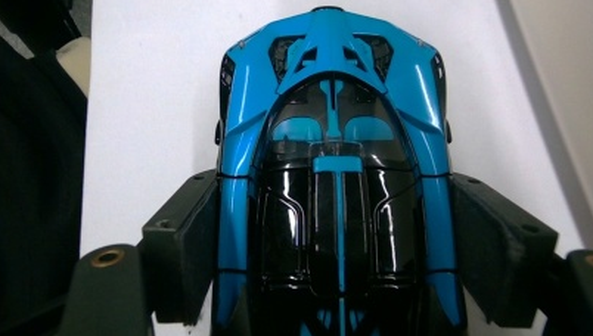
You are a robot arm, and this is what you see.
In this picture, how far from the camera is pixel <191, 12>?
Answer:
Around 14.5 cm.
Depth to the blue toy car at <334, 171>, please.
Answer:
Around 7.5 cm.
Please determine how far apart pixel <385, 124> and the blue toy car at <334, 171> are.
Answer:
Around 1.9 cm.
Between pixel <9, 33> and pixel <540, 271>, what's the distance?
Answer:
Around 52.5 cm.
